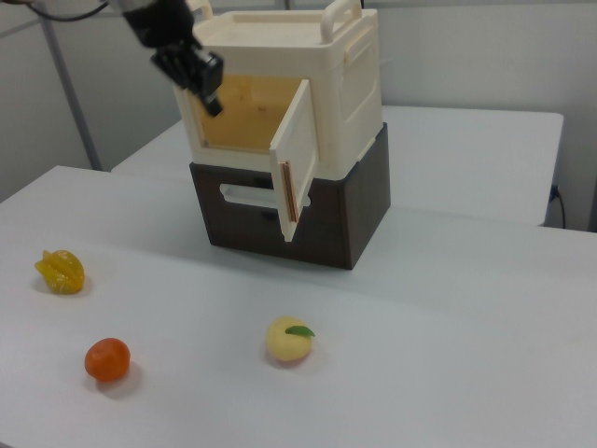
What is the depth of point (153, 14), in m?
0.65
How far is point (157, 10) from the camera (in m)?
0.65
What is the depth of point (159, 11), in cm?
64.7
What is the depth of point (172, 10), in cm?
65.5
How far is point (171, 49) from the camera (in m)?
0.71
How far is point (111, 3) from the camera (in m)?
0.64
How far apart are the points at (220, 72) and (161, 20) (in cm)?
9.6
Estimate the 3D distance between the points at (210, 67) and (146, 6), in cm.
9.8
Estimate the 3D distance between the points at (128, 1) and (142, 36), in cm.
5.1
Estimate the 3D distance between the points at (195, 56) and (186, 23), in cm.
3.9
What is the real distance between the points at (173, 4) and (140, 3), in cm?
4.2
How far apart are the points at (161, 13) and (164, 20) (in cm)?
0.8
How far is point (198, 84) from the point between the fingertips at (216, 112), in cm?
6.2
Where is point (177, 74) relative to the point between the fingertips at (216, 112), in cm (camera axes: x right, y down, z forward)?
-4.3, -3.9, -5.5
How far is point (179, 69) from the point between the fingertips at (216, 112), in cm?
8.2
